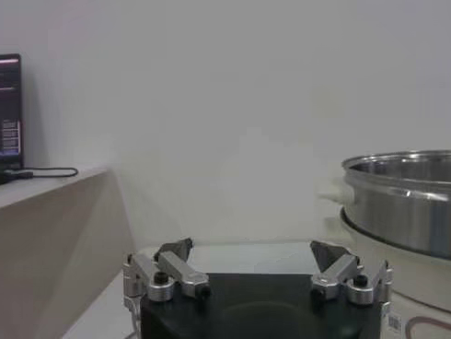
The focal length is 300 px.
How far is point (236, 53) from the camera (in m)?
0.657
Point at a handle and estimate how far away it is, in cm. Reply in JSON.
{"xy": [336, 192], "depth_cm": 38.1}
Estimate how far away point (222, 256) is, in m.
0.652
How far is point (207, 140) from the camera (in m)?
0.685
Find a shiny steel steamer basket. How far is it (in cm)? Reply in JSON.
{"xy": [438, 203], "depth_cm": 27.9}
